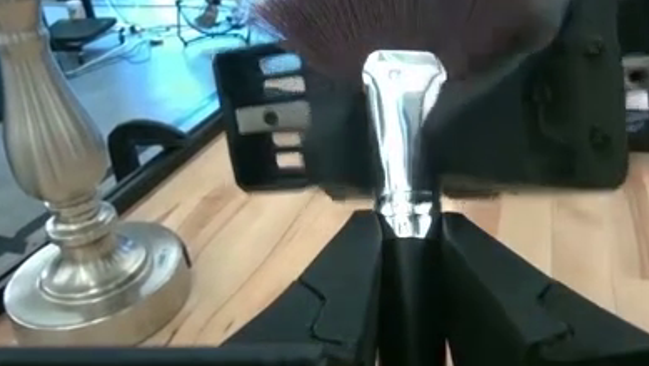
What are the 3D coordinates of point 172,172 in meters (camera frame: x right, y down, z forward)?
(-0.169, -0.012, 0.622)

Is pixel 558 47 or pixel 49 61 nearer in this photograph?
pixel 558 47

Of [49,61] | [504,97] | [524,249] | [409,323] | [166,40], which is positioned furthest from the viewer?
[166,40]

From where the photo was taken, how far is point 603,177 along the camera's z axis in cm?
13.7

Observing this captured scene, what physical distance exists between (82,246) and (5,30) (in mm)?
152

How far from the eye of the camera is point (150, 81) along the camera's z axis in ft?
12.05

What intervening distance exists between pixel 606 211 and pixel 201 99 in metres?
3.04

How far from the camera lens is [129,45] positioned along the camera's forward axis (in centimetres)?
450.1

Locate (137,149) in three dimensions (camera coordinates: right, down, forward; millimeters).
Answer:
(-216, -40, 643)

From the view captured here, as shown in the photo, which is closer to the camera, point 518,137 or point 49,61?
point 518,137

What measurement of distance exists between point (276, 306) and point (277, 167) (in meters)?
0.14

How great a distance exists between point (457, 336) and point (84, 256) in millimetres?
361

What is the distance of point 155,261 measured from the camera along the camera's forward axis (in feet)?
1.38

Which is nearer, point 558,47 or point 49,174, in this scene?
point 558,47

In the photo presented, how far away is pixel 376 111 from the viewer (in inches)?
4.32

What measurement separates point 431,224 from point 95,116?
3.40 m

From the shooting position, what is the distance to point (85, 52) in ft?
14.22

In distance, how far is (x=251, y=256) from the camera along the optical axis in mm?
473

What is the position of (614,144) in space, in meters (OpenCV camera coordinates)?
(0.076, -0.010, 0.135)

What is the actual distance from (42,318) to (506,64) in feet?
1.23

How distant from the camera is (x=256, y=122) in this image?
20.1cm

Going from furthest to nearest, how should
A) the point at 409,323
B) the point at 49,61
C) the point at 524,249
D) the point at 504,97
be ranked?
the point at 524,249 > the point at 49,61 > the point at 504,97 > the point at 409,323

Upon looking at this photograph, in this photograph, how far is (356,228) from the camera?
0.322ft
